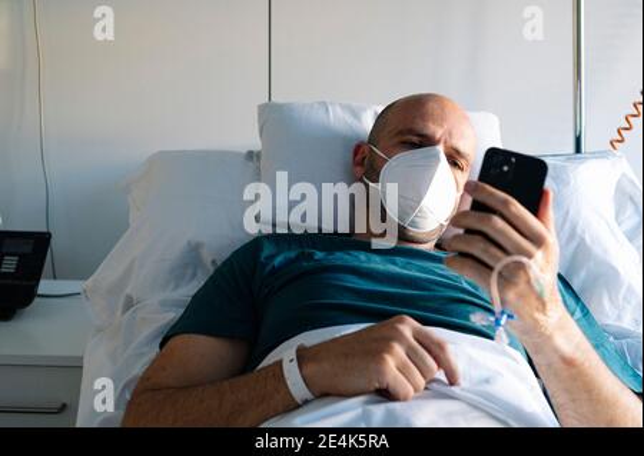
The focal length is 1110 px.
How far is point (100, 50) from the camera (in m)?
2.39
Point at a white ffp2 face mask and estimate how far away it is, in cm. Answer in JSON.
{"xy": [418, 189], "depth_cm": 166.5}
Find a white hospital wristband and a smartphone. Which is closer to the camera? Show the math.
White hospital wristband: pixel (295, 376), depth ≈ 145.7 cm
Smartphone: pixel (514, 177), depth ≈ 130.2 cm
Comparison: 130.2 < 145.7
Closer to the camera: smartphone
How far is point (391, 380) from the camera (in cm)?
140.8
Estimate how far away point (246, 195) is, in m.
2.07
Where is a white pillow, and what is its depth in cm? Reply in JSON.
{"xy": [332, 142], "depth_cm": 206.7}
